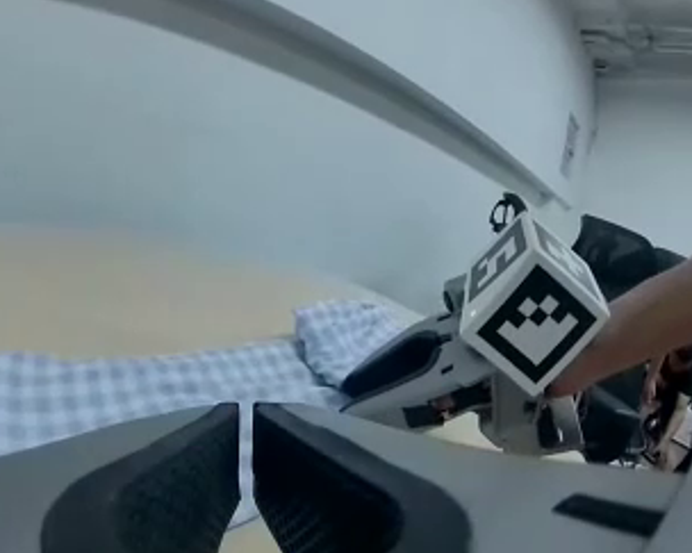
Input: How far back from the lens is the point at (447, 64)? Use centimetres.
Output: That's 151.5 centimetres.
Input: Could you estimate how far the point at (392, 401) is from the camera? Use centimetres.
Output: The depth is 25.4 centimetres.
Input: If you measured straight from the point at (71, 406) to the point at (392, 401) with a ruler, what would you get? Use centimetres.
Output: 23.5 centimetres or so.
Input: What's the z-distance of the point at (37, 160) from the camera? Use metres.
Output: Close to 0.676 metres.
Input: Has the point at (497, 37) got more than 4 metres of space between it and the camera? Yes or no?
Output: No
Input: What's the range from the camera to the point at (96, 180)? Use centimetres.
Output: I'd estimate 81.6 centimetres.
